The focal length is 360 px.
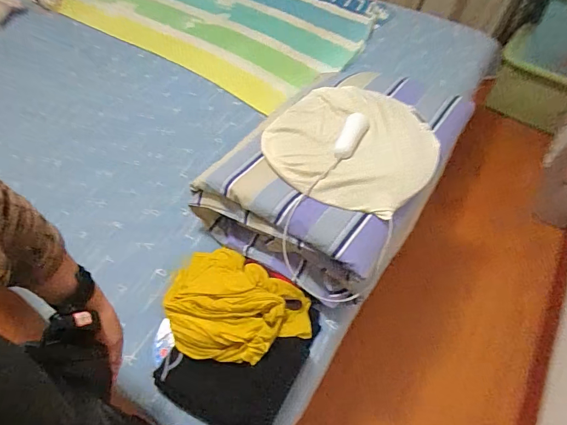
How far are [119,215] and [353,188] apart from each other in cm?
64.2

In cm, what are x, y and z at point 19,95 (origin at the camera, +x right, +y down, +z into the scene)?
(-96.6, -43.0, 129.4)

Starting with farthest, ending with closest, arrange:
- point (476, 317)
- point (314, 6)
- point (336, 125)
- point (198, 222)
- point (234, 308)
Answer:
point (314, 6) → point (476, 317) → point (198, 222) → point (336, 125) → point (234, 308)

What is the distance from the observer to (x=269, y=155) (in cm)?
83.7

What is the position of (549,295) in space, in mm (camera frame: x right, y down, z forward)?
(1043, 325, 1416)

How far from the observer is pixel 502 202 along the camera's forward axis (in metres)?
1.65

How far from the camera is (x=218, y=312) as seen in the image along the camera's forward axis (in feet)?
2.46

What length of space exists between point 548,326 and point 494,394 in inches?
13.59

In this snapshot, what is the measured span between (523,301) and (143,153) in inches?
60.17

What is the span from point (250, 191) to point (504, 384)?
119.6 cm

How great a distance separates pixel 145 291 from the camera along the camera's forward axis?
86.2 centimetres

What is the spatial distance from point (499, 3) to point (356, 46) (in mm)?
1017

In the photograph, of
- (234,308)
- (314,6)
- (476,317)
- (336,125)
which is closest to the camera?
(234,308)

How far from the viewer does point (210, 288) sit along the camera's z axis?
0.76m

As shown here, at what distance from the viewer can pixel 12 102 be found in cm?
124.8

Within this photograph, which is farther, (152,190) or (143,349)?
(152,190)

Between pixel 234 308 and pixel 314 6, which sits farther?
pixel 314 6

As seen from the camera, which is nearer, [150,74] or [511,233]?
[150,74]

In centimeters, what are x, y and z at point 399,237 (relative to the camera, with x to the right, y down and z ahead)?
(26.4, 5.8, 81.9)

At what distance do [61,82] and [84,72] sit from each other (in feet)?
0.31

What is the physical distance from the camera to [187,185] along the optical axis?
105.0 centimetres

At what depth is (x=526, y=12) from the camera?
70.34 inches

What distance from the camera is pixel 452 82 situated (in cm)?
141.1
